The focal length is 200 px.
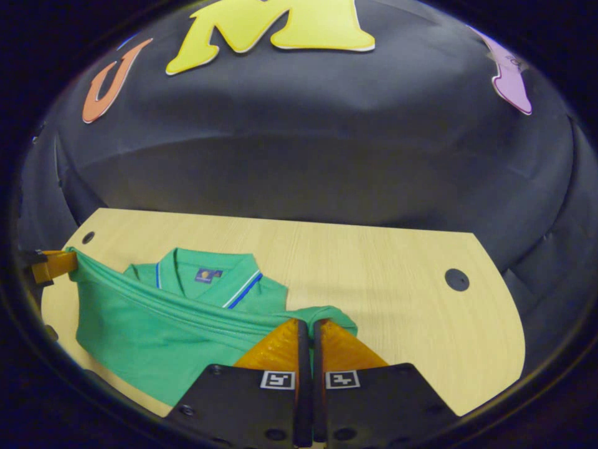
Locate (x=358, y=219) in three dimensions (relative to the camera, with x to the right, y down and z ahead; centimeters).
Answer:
(11.6, -1.2, 37.8)

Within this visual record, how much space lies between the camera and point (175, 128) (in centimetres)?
26.4

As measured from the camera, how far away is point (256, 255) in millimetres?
316

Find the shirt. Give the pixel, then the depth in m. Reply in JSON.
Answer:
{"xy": [157, 330], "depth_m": 0.169}

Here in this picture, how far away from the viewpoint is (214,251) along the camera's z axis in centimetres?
31.9

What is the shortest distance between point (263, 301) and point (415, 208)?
1.071 ft

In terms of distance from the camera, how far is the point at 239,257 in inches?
11.74

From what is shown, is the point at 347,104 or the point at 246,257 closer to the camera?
the point at 347,104

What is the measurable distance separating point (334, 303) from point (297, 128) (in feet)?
0.924

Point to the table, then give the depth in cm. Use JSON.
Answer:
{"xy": [395, 293], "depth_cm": 24.7}

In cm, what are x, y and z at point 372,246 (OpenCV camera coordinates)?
(12.8, 4.4, 33.3)

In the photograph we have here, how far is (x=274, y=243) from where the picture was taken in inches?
13.37

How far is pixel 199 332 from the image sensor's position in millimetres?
179

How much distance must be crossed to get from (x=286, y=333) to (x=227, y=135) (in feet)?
1.026

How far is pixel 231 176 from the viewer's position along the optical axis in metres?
0.335

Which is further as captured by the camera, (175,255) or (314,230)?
(314,230)

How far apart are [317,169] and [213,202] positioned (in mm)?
222

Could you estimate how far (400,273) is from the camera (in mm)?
278

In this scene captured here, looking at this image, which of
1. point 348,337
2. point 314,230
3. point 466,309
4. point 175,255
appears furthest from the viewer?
point 314,230
